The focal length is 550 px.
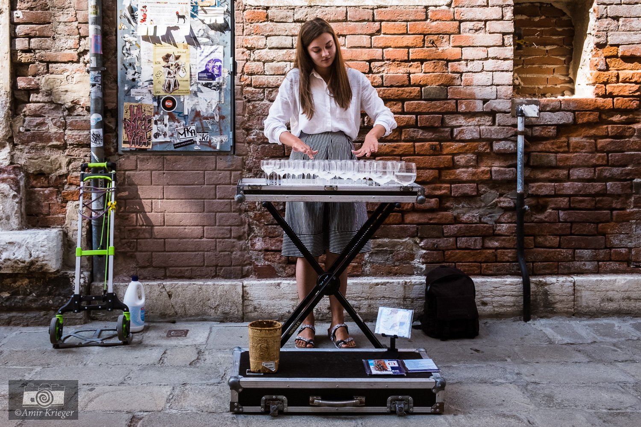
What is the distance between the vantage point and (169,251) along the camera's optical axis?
4070 mm

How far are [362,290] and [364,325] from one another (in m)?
1.02

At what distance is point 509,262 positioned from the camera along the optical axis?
13.6 feet

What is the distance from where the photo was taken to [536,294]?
13.4 feet

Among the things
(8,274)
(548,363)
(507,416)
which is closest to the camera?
(507,416)

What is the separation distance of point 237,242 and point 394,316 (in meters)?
1.68

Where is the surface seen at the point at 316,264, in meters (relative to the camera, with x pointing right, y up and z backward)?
(-0.02, -0.28, -2.99)

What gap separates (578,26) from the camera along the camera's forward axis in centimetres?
423

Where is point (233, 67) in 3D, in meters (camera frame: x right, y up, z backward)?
(-0.63, 1.05, -3.99)

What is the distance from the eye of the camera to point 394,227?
13.4ft

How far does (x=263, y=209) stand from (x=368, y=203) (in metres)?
0.79

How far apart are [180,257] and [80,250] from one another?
704 millimetres

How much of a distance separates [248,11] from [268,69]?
17.2 inches

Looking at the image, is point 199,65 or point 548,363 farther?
point 199,65

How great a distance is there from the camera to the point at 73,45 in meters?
3.94

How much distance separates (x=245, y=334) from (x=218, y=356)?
1.43 ft

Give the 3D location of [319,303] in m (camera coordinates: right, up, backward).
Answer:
(0.00, -0.65, -4.00)

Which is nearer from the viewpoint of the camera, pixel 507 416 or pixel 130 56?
pixel 507 416

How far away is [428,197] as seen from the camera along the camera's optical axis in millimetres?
4090

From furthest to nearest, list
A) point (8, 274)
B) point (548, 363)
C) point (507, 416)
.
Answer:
1. point (8, 274)
2. point (548, 363)
3. point (507, 416)

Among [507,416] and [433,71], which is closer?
[507,416]

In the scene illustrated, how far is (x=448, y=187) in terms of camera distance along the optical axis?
4.08 m

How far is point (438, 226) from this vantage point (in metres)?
4.11
